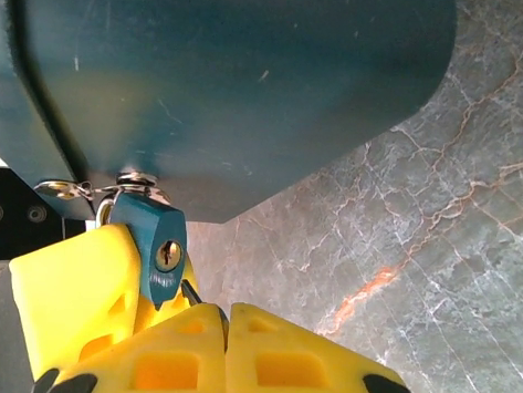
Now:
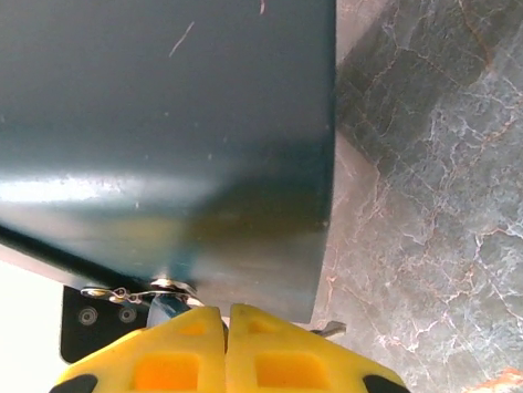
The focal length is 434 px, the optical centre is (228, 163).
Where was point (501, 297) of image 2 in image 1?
[382, 196]
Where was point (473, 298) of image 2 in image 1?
[359, 203]
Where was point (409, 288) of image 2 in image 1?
[306, 205]
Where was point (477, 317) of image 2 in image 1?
[360, 222]
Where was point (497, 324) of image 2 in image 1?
[376, 226]
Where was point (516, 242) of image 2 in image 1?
[398, 138]
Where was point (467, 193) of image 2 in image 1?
hidden
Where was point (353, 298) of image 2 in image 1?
[257, 227]
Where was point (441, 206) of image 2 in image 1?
hidden
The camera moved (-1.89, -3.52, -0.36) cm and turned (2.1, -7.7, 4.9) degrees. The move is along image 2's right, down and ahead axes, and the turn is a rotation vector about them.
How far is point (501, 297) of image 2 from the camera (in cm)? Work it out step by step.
Match in image 1: (382, 196)
Lens distortion: small
Corrected for the turn = (382, 196) rotated by (-2.1, 7.7, -4.9) degrees = (455, 198)
Parallax in y = 198 - 297 = -99 px
Pixels from centre = 198 - 163 = 35 px
Depth = (focal length · move down - pixels from centre · move ahead) / parallax = (434 · (-3.52) - 35 · (-0.36)) / (-99) = (-1527.68 - (-12.6)) / (-99) = -1515.08 / (-99) = 15.3 cm
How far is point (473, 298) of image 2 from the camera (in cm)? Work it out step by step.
Match in image 1: (359, 203)
Lens distortion: small
Corrected for the turn = (359, 203) rotated by (-2.1, 7.7, -4.9) degrees = (430, 207)
Parallax in y = 207 - 298 = -91 px
Pixels from centre = 207 - 163 = 44 px
Depth = (focal length · move down - pixels from centre · move ahead) / parallax = (434 · (-3.52) - 44 · (-0.36)) / (-91) = (-1527.68 - (-15.84)) / (-91) = -1511.84 / (-91) = 16.6 cm
